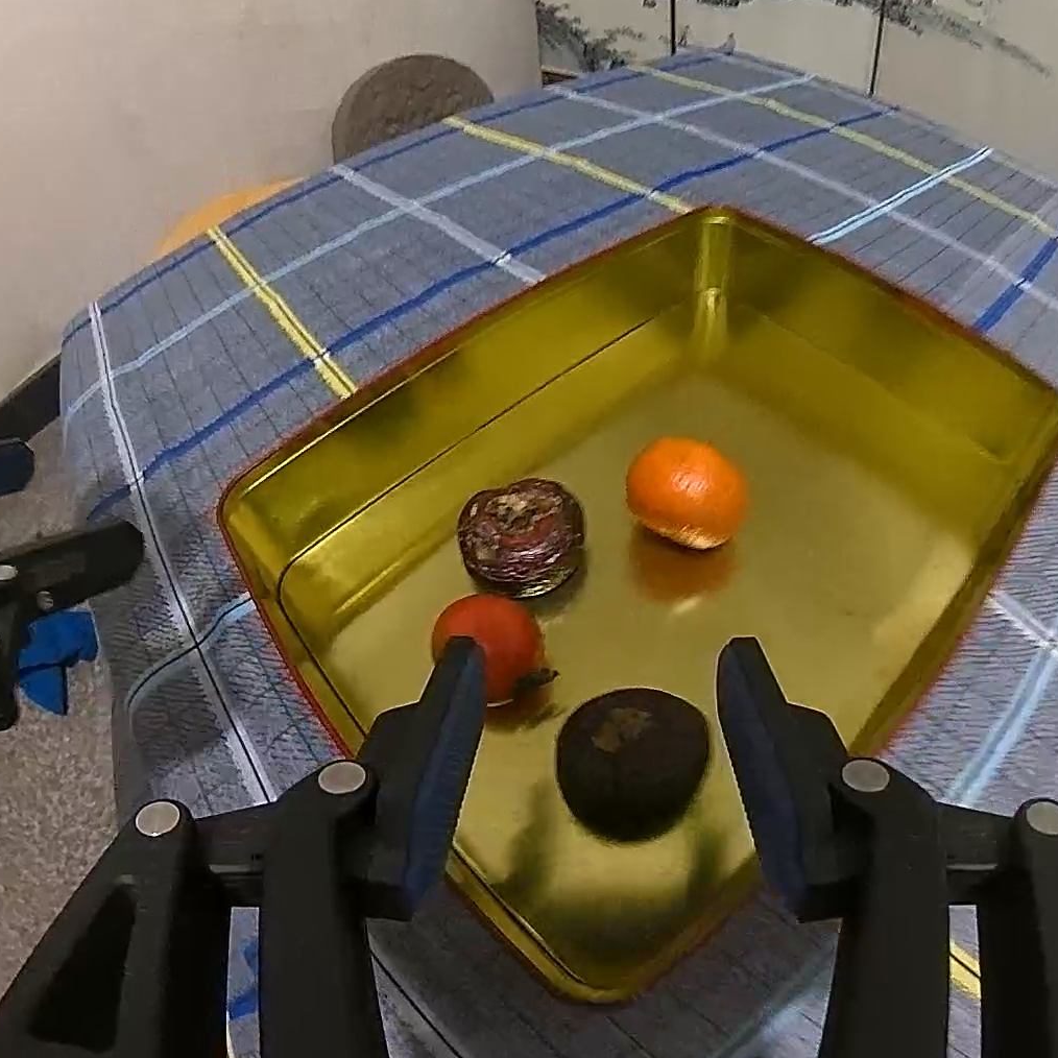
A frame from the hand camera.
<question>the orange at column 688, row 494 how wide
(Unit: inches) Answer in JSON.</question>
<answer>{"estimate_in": 1.5}</answer>
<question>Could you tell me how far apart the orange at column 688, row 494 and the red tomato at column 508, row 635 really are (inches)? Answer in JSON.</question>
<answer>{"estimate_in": 2.6}</answer>
